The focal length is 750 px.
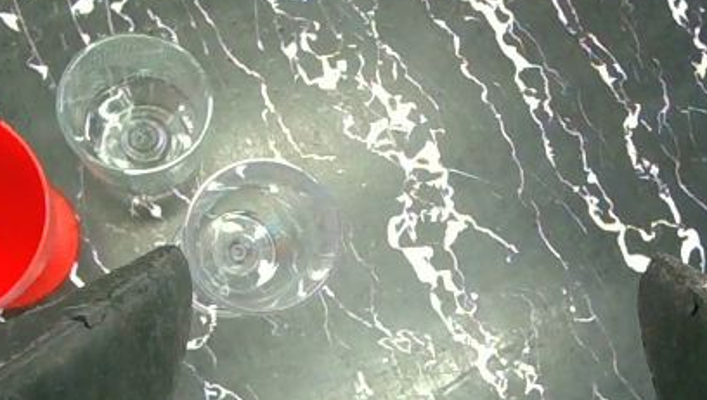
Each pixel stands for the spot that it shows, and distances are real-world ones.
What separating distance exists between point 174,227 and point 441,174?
0.566 ft

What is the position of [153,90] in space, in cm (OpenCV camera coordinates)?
(-11.0, -6.1, 42.7)

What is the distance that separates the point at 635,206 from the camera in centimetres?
52.7

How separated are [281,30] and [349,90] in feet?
0.190

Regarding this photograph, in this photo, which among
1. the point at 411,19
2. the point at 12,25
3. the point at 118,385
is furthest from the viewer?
the point at 411,19

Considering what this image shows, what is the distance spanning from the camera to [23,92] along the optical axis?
44.7 cm

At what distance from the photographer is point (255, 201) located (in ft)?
1.538

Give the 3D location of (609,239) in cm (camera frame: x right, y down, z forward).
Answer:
(18.3, 2.8, 51.9)

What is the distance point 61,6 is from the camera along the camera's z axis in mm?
458

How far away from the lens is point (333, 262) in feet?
1.558

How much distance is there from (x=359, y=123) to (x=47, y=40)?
192mm

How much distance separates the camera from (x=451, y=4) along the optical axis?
20.24 inches

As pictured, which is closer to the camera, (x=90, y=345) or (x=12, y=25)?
(x=90, y=345)

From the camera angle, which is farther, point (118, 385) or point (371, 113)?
point (371, 113)

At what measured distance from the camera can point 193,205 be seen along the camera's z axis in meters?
0.460

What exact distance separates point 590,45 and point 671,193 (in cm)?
12.5

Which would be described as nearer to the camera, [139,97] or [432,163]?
[139,97]

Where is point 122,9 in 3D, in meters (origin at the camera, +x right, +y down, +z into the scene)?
(-0.139, -0.116, 0.465)

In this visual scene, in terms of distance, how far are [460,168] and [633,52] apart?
0.170 metres

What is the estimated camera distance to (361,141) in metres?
0.488

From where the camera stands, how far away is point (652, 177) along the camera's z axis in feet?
1.750

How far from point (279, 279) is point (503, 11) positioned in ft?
0.800

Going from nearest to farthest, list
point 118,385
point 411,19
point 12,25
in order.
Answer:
1. point 118,385
2. point 12,25
3. point 411,19
